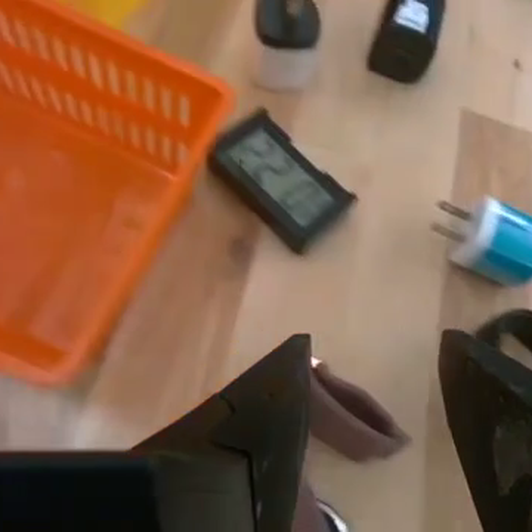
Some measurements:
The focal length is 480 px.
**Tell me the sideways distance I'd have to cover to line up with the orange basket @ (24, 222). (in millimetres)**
left by 134

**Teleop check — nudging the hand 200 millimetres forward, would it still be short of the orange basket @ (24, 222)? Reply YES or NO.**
NO.

